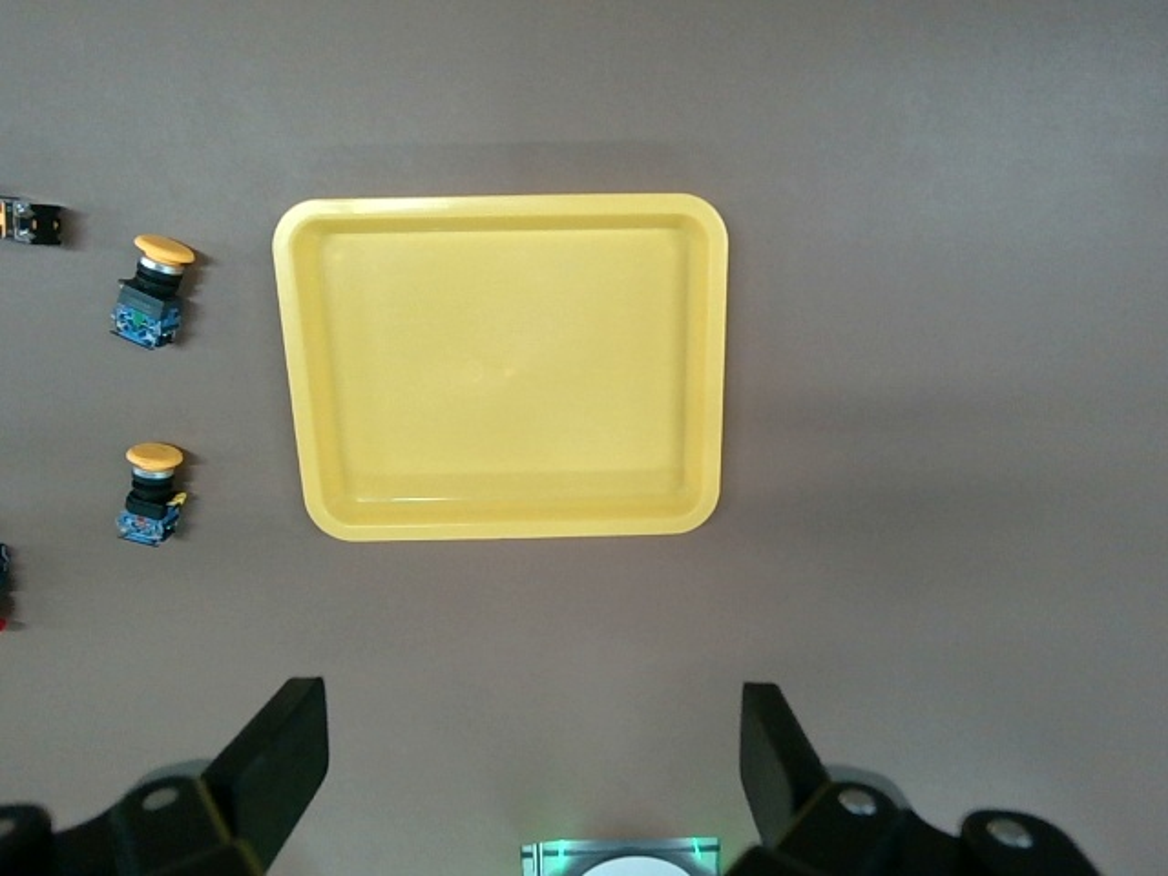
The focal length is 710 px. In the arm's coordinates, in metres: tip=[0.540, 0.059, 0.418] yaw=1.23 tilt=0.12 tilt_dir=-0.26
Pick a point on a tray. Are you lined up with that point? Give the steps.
Tray: pixel (504, 360)
Where the gripper would land: (564, 393)
Offset right in the picture ≈ -0.048 m
Offset up in the picture ≈ 0.028 m
Picture right, in the arm's axes = (cos(yaw), sin(yaw)) = (cos(1.23), sin(1.23)) = (0.334, 0.942)
Picture up, in the arm's axes = (-sin(yaw), cos(yaw)) = (-0.942, 0.334)
Move = offset right × picture right + offset up × picture up = -0.048 × (0.334, 0.942) + 0.028 × (-0.942, 0.334) = (-0.042, -0.036) m
Target = tip + move = (0.540, 0.059) + (-0.042, -0.036) = (0.498, 0.023) m
Distance to move = √((-0.042)² + (-0.036)²) = 0.055 m
Lined up (within 0.02 m)? 0.055 ≥ 0.02, so no
